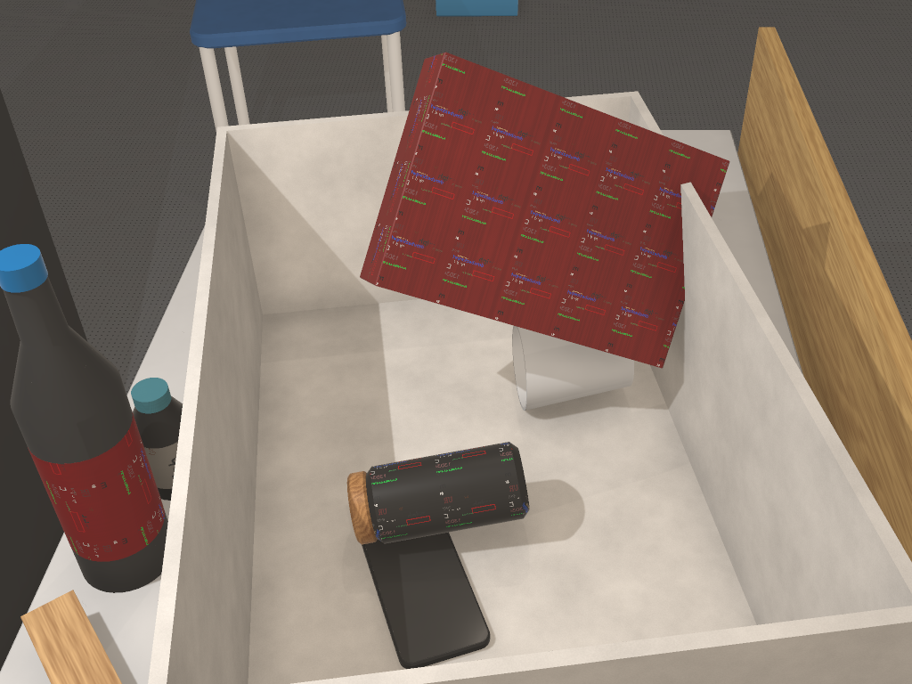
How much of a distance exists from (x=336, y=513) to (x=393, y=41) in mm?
1434

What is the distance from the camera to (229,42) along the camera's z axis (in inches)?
79.89

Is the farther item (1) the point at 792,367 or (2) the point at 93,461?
(2) the point at 93,461

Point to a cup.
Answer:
[563, 370]

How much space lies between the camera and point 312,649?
0.759 m

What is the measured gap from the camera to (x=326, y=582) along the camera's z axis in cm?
80.6

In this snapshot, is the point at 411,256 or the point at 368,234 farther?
the point at 368,234

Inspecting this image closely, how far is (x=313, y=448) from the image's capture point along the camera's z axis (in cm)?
92.1

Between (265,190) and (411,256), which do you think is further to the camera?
(265,190)

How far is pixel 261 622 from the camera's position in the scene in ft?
2.557

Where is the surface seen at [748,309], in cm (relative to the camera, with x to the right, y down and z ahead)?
(20.7, -2.3, 71.4)

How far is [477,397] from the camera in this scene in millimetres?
966

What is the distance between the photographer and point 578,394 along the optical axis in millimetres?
923

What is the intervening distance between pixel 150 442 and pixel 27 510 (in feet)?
2.571

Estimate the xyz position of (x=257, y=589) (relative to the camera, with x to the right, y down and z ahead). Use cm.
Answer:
(-15.7, 19.6, 80.3)

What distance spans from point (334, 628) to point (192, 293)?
47.9 cm

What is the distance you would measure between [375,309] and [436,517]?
0.343m

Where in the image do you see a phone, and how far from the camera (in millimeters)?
(426, 599), 781 millimeters

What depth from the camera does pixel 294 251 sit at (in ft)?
3.375
